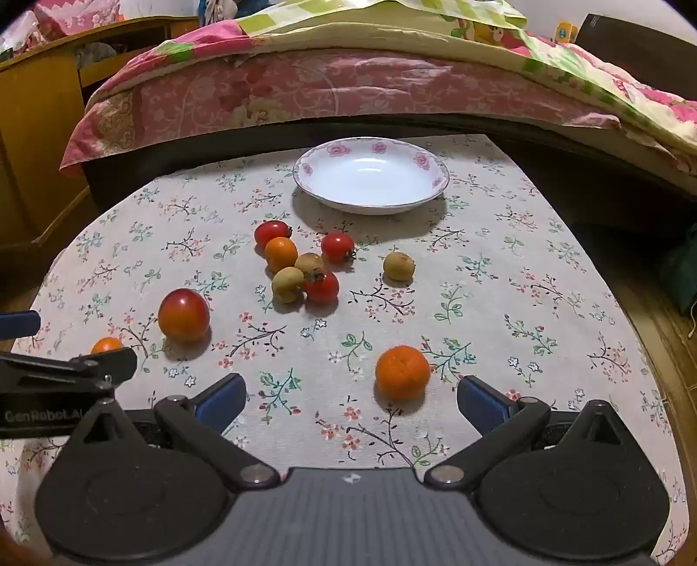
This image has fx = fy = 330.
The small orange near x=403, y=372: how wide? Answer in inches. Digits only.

1.4

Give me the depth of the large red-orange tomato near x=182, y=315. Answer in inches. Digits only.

8.5

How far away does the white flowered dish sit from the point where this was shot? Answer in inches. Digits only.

15.5

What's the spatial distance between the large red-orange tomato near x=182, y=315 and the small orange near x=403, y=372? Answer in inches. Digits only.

6.3

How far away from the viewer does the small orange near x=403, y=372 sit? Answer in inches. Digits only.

7.8

